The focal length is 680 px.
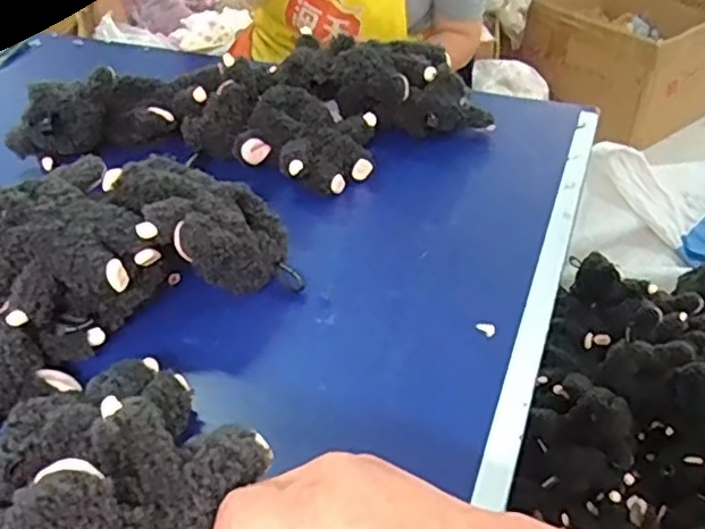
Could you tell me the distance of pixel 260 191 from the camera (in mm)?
630

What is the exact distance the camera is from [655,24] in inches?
74.81

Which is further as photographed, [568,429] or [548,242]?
[568,429]

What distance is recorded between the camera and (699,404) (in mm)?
845

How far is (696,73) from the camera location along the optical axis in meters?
1.584

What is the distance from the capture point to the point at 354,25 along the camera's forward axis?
100.0cm

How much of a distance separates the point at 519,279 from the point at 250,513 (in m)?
0.326

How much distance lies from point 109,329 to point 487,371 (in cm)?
27.1

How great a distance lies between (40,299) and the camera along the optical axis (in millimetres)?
450

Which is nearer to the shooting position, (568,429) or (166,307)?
(166,307)

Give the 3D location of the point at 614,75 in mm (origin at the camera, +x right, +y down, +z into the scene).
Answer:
(591, -426, 1526)

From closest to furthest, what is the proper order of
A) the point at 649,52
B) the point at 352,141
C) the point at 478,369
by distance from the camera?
the point at 478,369, the point at 352,141, the point at 649,52

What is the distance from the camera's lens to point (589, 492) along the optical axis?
851mm

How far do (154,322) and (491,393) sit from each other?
249mm

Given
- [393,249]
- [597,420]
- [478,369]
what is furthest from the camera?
[597,420]

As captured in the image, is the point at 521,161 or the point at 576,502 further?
the point at 576,502

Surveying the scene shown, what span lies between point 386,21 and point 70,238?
0.687m

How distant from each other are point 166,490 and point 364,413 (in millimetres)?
175

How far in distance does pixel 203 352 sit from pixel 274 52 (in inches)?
29.46

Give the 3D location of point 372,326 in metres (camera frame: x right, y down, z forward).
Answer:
(0.015, 0.046, 0.500)

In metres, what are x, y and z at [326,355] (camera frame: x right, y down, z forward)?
(-0.019, 0.065, 0.483)

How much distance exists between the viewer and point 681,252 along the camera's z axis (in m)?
1.308

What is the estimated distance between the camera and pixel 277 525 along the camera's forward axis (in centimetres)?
27.5
